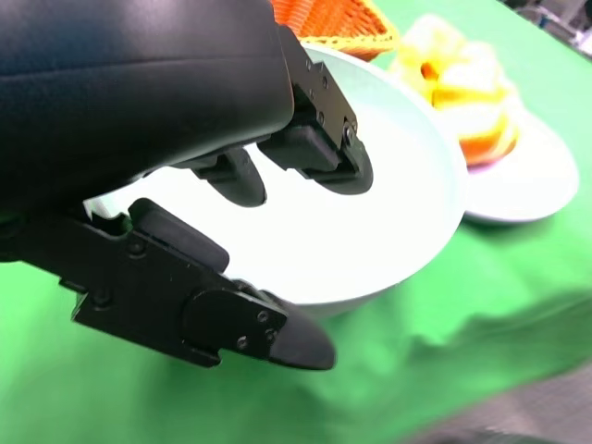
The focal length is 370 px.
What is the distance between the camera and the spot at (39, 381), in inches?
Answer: Roughly 7.3 in.
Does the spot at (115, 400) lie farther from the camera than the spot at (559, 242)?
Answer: No.
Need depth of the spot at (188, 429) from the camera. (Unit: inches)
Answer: Roughly 7.4 in.
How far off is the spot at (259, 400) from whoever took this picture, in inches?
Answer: Roughly 8.0 in.
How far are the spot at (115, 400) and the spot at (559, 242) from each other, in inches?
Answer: Roughly 14.1 in.
